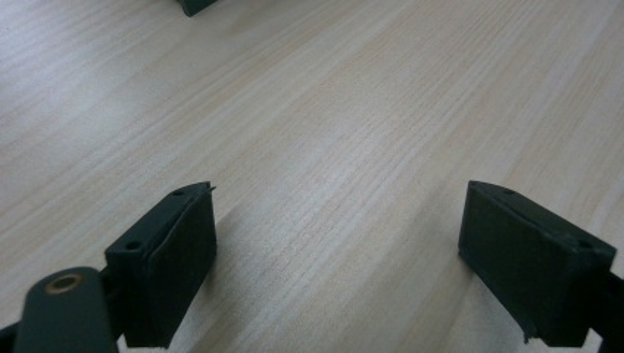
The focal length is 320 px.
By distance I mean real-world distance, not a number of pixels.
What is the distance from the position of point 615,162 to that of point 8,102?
246 millimetres

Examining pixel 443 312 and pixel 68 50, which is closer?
pixel 443 312

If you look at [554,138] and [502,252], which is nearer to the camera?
[502,252]

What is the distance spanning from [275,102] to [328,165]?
38mm

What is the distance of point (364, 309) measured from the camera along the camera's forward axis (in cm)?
9.6

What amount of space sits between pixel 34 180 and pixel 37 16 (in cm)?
10.3

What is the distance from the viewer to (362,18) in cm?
16.2

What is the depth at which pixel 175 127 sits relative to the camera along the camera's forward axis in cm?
12.8

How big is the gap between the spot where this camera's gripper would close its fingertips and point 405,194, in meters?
0.024

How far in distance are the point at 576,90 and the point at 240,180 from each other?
14.9cm

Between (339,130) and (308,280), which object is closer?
(308,280)

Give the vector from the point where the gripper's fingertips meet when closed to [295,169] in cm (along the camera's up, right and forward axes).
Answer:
(1.0, -1.6, 0.6)

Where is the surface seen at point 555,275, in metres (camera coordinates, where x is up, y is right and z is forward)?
(-0.020, 0.048, 0.062)

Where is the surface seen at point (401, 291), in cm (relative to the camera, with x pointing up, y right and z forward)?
(-3.6, 2.7, 9.8)

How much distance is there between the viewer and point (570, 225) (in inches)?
2.59

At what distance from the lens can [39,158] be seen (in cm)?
12.1

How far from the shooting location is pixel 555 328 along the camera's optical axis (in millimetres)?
64

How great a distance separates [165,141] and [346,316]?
3.64 inches

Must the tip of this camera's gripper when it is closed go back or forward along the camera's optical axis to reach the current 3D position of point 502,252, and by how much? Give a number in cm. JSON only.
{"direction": "back", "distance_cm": 3.7}

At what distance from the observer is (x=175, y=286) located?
0.214 ft

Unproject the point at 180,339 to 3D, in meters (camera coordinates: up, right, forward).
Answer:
(-0.047, -0.038, 0.092)

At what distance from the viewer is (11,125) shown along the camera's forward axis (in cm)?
12.8

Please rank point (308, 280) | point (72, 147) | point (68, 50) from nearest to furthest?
point (308, 280)
point (72, 147)
point (68, 50)

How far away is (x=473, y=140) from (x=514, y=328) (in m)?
0.068

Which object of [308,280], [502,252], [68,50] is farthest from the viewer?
[68,50]

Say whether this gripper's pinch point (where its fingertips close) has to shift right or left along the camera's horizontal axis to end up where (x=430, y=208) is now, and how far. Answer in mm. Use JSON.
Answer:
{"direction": "right", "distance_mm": 32}

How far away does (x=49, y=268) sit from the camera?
0.331ft
